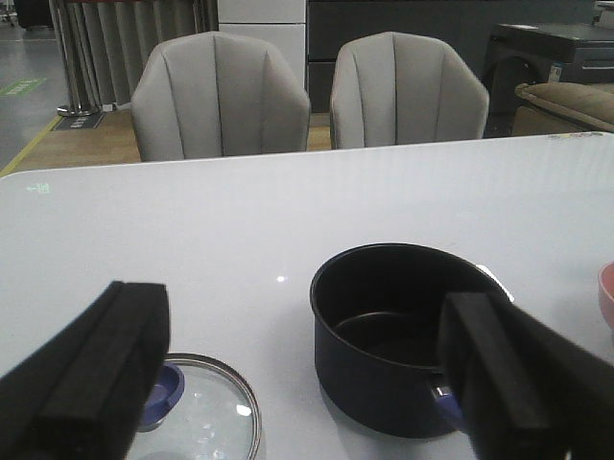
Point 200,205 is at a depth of 74.3 cm.
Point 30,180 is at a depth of 81.3 cm.
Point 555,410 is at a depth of 7.5 cm.
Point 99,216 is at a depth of 71.0 cm.
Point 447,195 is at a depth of 78.7 cm.
